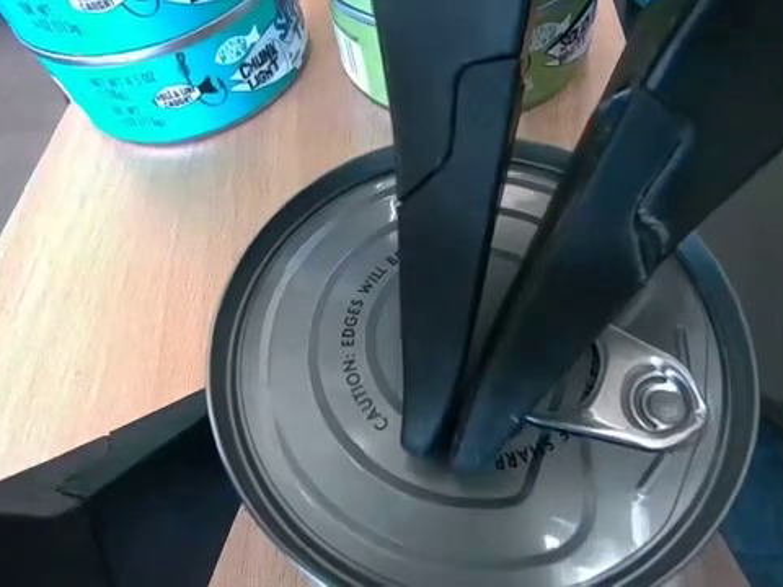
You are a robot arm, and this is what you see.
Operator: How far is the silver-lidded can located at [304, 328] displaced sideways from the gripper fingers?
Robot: Best guess: 1.2 inches to the left.
